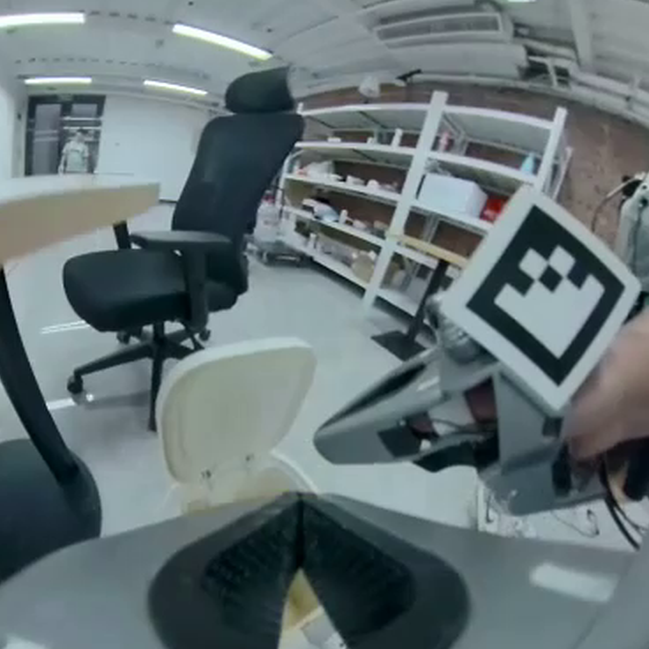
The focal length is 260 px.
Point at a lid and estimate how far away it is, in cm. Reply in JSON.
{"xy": [228, 404], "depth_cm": 27.2}
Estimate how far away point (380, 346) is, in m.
1.721
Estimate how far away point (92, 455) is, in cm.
69.3
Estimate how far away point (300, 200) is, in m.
3.463
